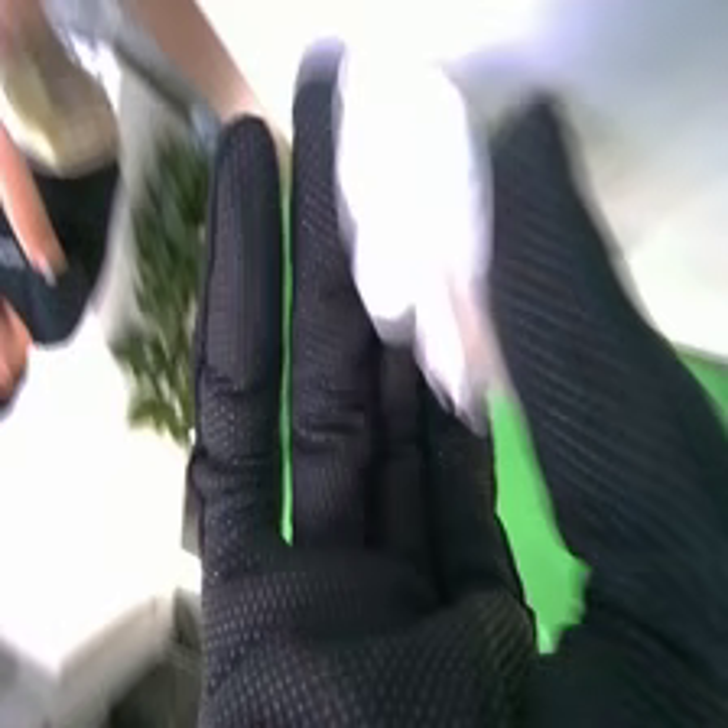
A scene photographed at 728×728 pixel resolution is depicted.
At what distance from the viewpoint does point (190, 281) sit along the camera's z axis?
2637 mm

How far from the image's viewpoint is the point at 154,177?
2.544 m

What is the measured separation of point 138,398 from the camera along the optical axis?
261.8cm

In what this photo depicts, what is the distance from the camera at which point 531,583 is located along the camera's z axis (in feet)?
3.391

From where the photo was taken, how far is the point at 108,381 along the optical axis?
8.136 feet

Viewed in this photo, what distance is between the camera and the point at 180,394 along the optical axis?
2820 mm

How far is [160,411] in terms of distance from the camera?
2711 millimetres

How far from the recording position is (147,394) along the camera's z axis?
8.726 feet

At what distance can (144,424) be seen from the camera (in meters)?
2.639
